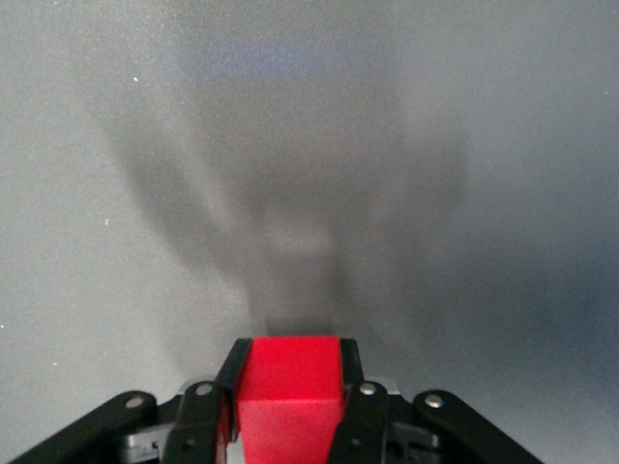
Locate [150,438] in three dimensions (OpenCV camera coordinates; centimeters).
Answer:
(-4.6, 5.8, 10.4)

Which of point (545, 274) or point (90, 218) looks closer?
point (90, 218)

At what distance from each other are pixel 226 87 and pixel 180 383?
0.469ft

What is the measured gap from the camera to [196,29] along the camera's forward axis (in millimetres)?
139

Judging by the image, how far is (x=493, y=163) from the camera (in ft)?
0.545

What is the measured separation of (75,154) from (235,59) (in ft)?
0.244

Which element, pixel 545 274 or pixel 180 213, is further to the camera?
pixel 545 274

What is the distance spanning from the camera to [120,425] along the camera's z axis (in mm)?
99

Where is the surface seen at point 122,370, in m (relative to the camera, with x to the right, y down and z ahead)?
(-0.093, 0.067, 0.182)

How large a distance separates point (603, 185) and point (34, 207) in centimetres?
25.4

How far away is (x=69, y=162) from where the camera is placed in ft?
0.490

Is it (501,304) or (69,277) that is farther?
(501,304)

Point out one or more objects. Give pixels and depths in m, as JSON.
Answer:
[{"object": "bright red plastic cube", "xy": [288, 396], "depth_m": 0.120}]

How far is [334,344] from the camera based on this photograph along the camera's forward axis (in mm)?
146

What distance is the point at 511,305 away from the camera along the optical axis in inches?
7.54

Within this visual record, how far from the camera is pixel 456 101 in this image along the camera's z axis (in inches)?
6.15

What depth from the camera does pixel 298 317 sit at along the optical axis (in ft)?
0.595
